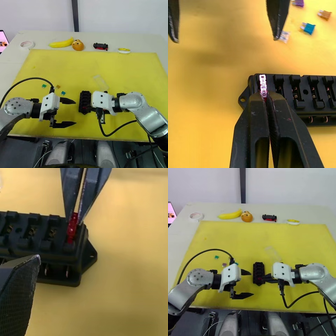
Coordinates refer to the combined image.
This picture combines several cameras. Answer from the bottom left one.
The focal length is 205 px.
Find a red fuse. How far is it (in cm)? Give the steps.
Location: (72, 226)
Edge pixels: (68, 243), (75, 212)
Size in pixels = √((75 − 68)² + (243 − 212)²) = 32 px
Real size ≈ 2.2 cm
Depth = focal length × real size / size in pixels = 205 × 2.2 / 32 = 14.1 cm
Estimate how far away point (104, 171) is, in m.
0.127
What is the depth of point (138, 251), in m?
0.167
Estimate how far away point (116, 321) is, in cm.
13.4
